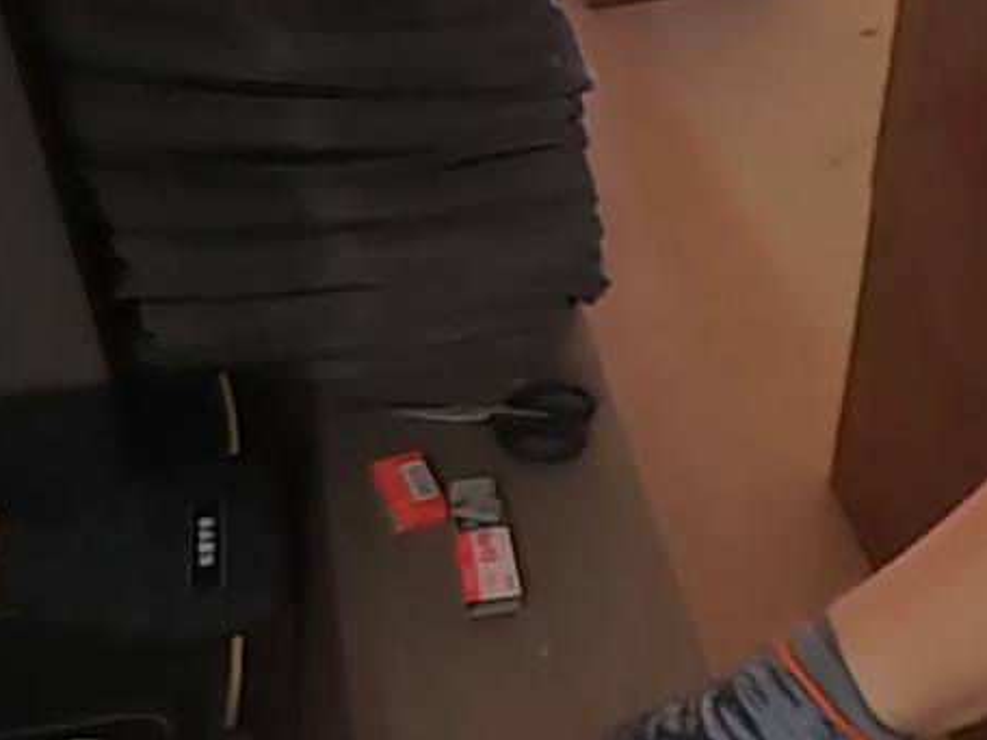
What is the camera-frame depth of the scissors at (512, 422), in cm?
73.9
